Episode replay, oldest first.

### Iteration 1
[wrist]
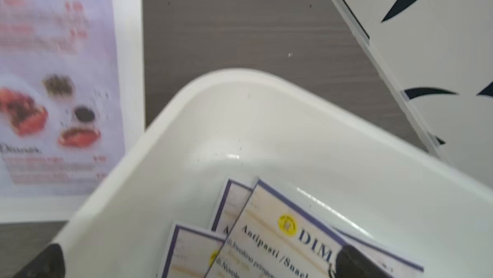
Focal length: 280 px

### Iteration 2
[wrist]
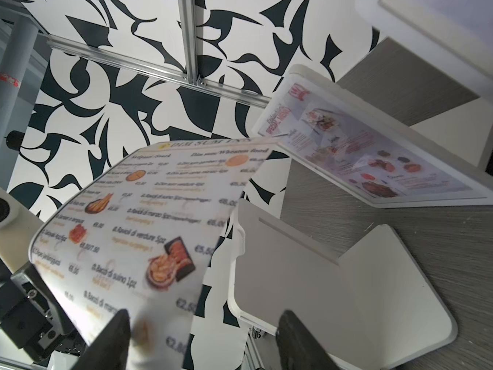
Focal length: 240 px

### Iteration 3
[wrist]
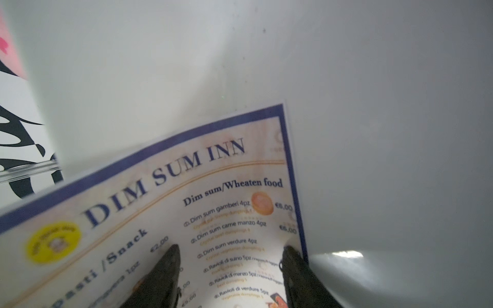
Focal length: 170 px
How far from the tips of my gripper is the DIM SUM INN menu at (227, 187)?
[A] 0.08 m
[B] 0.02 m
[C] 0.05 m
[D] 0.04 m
D
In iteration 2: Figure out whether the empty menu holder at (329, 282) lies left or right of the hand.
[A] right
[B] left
A
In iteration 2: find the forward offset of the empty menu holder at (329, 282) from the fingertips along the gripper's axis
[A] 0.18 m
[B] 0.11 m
A
